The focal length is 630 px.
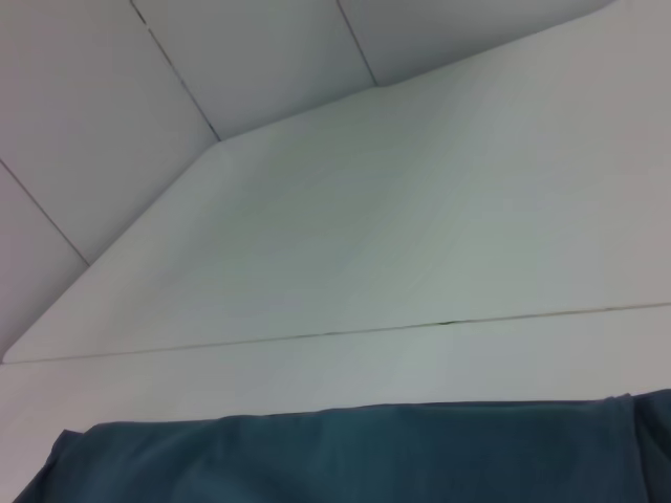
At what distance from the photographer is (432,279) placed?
0.54 metres

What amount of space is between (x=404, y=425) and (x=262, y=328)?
235 mm

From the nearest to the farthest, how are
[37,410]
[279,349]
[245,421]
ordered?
[245,421] → [279,349] → [37,410]

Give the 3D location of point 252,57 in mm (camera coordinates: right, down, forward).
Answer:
(-159, -351, 1139)

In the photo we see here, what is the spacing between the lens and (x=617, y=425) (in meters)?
0.33

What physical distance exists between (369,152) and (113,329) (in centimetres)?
39.6

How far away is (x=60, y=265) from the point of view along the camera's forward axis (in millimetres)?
1026

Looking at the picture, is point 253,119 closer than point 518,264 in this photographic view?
No

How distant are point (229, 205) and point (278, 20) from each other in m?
0.35

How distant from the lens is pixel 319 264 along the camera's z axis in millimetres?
661

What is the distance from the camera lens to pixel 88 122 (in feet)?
3.53

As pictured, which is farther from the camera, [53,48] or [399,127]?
[53,48]

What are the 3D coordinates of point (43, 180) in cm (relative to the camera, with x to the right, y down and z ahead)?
(-46.9, -11.5, 101.1)

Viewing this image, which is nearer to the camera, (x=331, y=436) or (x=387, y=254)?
(x=331, y=436)

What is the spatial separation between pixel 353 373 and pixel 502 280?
136 millimetres

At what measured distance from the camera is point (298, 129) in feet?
3.58

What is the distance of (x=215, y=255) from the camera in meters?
0.82

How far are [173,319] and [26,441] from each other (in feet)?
0.63

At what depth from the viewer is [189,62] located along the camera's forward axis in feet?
3.93

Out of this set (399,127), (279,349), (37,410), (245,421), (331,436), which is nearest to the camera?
(331,436)

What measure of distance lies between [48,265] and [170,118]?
37.0 centimetres

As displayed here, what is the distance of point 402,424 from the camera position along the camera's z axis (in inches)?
16.28

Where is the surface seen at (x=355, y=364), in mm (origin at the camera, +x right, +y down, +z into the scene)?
(11, 87, 499)
